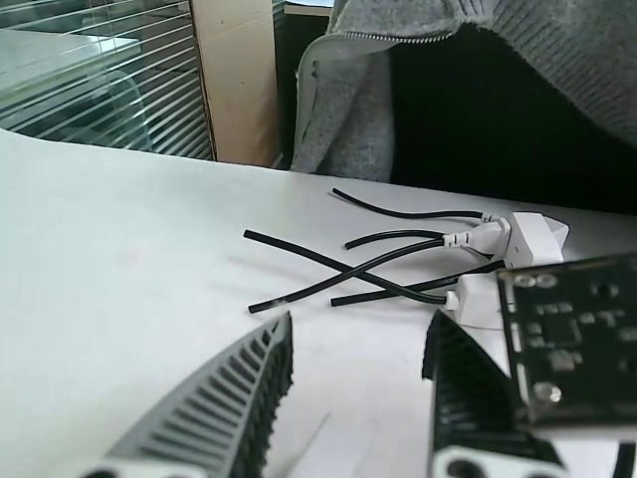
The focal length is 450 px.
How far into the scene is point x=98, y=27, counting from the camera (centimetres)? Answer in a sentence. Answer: Point x=98, y=27 lies at roughly 79.2 centimetres from the camera.
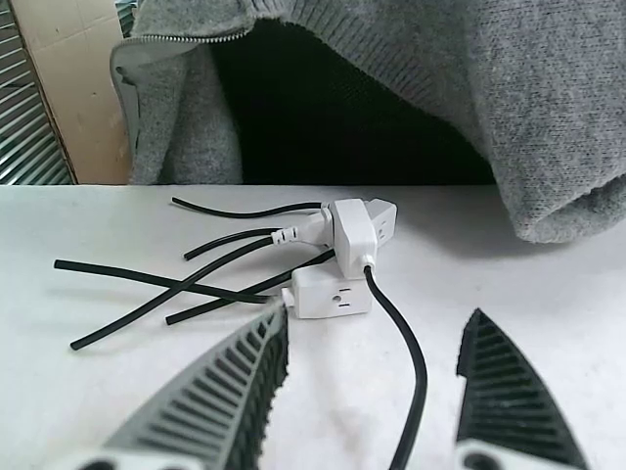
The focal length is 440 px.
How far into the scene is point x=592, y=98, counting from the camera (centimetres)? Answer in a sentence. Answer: Point x=592, y=98 lies at roughly 26.3 centimetres from the camera.
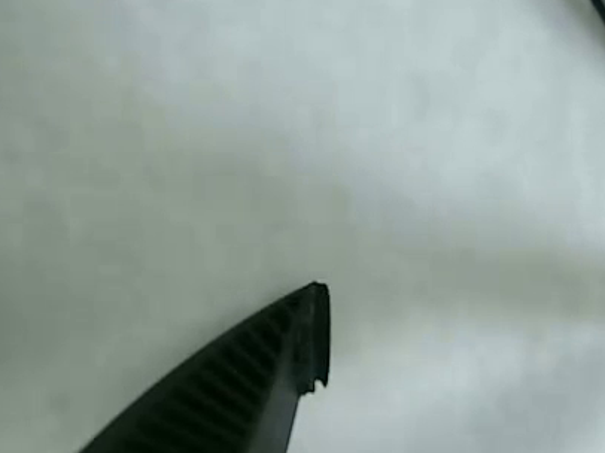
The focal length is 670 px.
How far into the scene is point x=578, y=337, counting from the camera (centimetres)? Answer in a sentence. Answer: Point x=578, y=337 lies at roughly 13.0 centimetres from the camera.
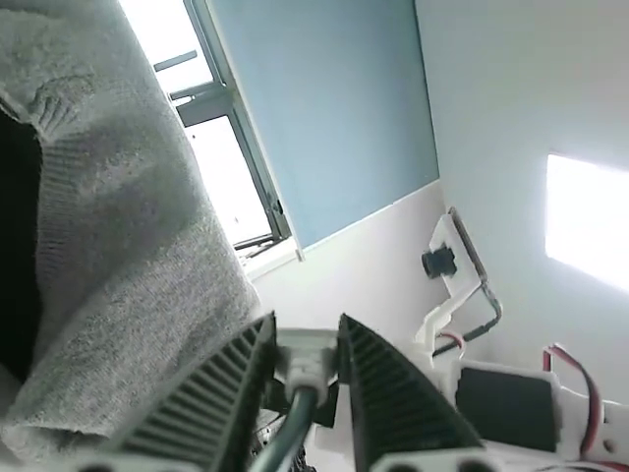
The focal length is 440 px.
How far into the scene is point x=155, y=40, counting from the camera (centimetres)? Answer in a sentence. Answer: Point x=155, y=40 lies at roughly 216.1 centimetres from the camera.
